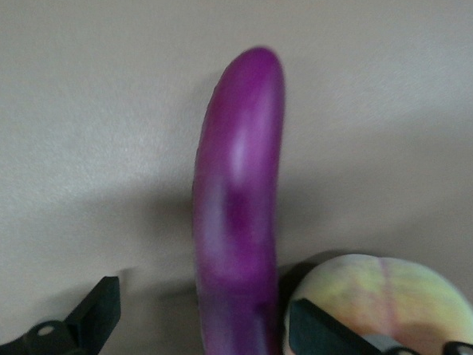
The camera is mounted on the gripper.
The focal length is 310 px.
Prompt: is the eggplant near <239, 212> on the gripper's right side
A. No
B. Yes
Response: B

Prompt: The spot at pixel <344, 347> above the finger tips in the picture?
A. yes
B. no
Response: B

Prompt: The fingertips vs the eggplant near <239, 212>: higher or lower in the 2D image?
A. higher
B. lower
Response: B

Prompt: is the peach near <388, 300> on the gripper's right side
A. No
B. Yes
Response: B

